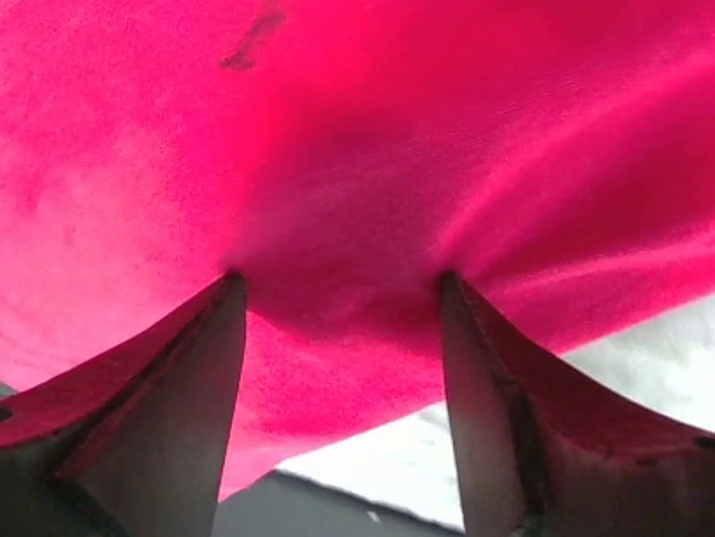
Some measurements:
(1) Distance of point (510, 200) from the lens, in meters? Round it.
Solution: 0.13m
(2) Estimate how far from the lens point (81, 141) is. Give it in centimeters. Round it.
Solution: 13cm
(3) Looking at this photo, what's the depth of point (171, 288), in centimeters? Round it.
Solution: 15cm
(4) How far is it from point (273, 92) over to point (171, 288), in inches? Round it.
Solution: 2in
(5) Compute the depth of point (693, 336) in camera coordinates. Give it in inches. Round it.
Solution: 6in
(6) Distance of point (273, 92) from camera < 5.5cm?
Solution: No
